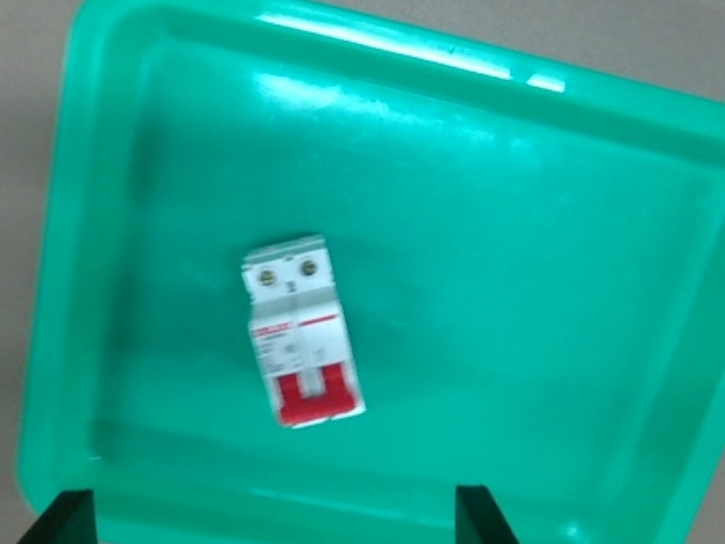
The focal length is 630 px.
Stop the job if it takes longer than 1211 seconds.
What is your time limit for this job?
1211 seconds
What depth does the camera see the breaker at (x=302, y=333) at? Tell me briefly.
25.5 cm.
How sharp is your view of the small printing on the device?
Blurry, too soft to read clearly.
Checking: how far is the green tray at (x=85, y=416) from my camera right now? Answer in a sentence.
It's roughly 31.1 cm from the lens.
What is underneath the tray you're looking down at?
The tray rests on a plain greyish surface.
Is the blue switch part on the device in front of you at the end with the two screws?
No, the switch part is red, and it's at the opposite end from the two screws.
